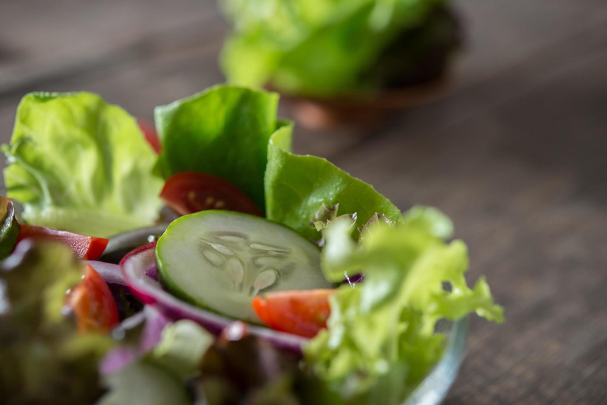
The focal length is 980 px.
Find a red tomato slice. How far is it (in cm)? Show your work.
Location: (205, 195)
Opposite edges: (163, 189), (262, 213)
Size in the image = sqrt((262 - 163)^2 + (213 - 189)^2) = 102 px
True size ≈ 3.1 cm
Depth = focal length * true size / size in the image = 980 * 3.1 / 102 = 29.8 cm
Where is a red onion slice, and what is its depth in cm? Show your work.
Location: (184, 309)
Opposite edges: (120, 265), (300, 351)
Size in the image = sqrt((300 - 120)^2 + (351 - 265)^2) = 199 px
True size ≈ 4.7 cm
Depth = focal length * true size / size in the image = 980 * 4.7 / 199 = 23.1 cm
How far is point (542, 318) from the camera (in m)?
0.380
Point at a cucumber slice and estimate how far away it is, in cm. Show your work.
Location: (235, 261)
Opposite edges: (156, 256), (320, 266)
Size in the image = sqrt((320 - 156)^2 + (266 - 256)^2) = 164 px
True size ≈ 4.3 cm
Depth = focal length * true size / size in the image = 980 * 4.3 / 164 = 25.7 cm
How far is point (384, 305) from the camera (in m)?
0.202
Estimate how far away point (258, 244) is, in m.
0.263
